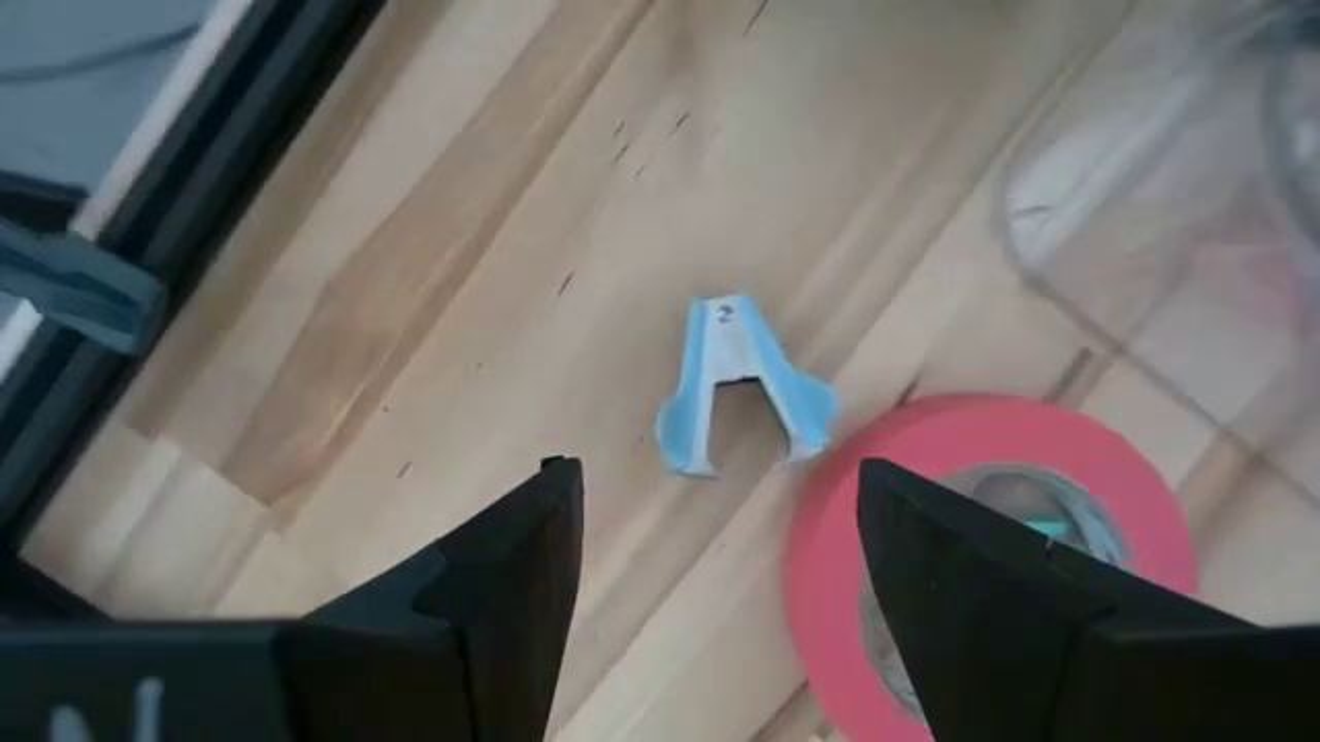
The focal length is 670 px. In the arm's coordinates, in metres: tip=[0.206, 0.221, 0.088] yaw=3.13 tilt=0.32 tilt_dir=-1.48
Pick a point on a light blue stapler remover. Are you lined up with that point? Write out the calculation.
Light blue stapler remover: at (727, 345)
Going straight down, the gripper lands at: (712, 439)
Error right in the picture ≈ 0.005 m
Error up in the picture ≈ 0.026 m
Picture right, in the arm's axes = (cos(yaw), sin(yaw)) = (cos(3.13), sin(3.13)) = (-1.000, 0.012)
Picture up, in the arm's axes = (-sin(yaw), cos(yaw)) = (-0.012, -1.000)
Move = error right × picture right + error up × picture up = 0.005 × (-1.000, 0.012) + 0.026 × (-0.012, -1.000) = (-0.005, -0.026) m
Goal = tip + move = (0.206, 0.221) + (-0.005, -0.026) = (0.201, 0.195) m
Length of the move = √((-0.005)² + (-0.026)²) = 0.026 m
Lined up (within 0.02 m)? 0.026 ≥ 0.02, so no
